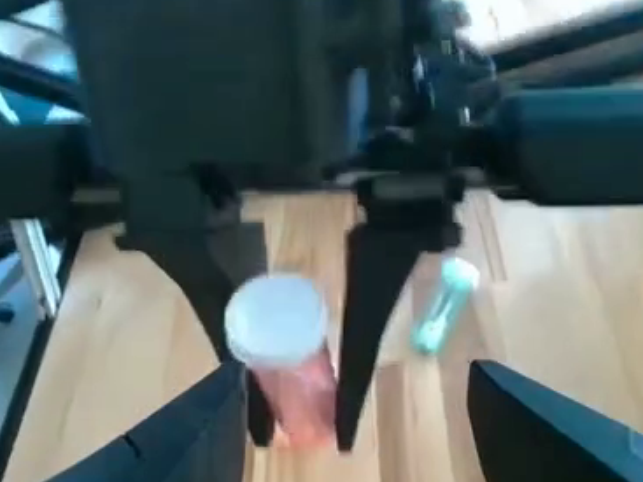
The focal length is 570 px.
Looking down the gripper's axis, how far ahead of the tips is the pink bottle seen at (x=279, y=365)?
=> 28 millimeters.
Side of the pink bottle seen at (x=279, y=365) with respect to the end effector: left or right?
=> Left.
